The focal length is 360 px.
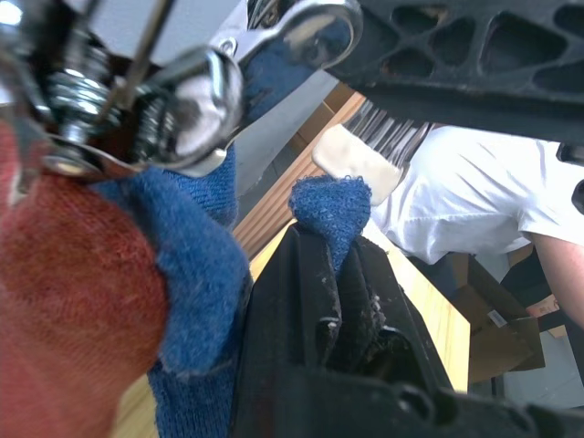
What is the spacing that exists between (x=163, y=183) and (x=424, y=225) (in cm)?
80.6

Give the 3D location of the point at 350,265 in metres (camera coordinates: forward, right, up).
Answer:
(0.075, 0.012, -0.010)

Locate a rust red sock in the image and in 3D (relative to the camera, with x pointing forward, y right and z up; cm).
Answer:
(68,275), at (6.2, -3.9, -1.0)

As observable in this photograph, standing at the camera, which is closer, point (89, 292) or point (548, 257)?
point (89, 292)

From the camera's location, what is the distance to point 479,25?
0.059 metres

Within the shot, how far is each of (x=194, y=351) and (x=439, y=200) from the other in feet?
2.605

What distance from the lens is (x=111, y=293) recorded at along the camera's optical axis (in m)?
0.066

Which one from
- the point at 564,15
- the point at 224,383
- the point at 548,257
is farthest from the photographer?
the point at 548,257

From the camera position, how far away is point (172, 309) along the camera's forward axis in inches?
2.61

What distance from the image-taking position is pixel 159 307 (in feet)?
0.214

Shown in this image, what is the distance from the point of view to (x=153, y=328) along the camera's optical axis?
0.067 metres

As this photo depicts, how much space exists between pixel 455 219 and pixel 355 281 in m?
0.783

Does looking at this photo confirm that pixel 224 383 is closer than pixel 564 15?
No

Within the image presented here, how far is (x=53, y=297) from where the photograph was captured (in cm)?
6.2

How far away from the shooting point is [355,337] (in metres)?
0.063

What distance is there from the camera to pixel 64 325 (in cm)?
6.4

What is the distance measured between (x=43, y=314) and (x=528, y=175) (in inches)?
31.01

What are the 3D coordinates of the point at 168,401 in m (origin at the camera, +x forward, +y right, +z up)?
(0.081, -0.028, -0.041)
